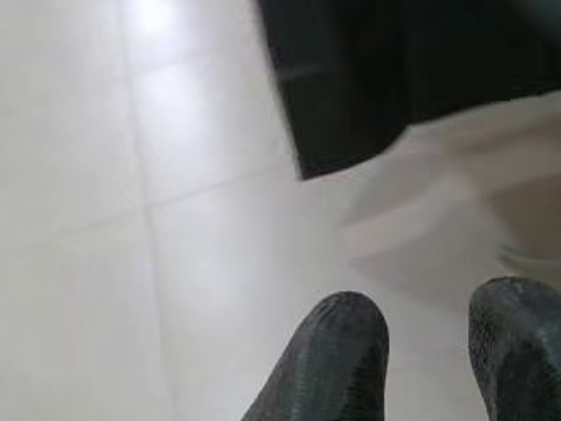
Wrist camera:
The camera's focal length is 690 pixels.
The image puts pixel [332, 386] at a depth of 2.9 inches.
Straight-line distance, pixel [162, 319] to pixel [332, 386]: 42.5 inches.
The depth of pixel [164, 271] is 47.1 inches.
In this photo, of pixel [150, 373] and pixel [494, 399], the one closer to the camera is pixel [494, 399].
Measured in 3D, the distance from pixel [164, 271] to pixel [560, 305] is 44.9 inches.
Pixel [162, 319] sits 44.3 inches from the camera.
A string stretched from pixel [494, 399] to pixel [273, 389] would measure 1.2 inches.
